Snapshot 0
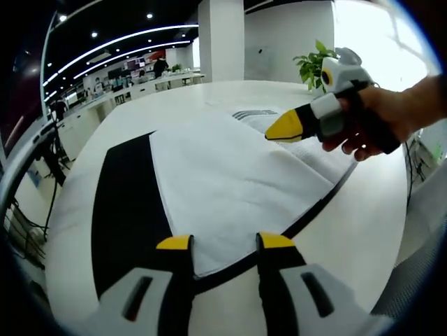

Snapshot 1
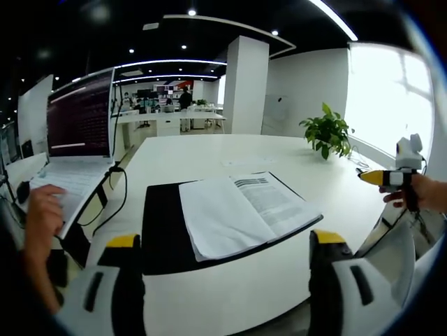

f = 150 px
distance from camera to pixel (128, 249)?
Roughly 6.9 cm.

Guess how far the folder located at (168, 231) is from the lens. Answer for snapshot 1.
Roughly 30.3 cm.

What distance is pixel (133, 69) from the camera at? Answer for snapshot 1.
Roughly 393.6 cm.

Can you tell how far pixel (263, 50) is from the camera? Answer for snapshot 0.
Roughly 238.7 cm.

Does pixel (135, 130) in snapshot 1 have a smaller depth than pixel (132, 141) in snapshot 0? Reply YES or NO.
NO.

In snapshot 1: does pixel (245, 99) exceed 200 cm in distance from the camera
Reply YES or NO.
YES.

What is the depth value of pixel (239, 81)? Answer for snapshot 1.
Roughly 256.4 cm.

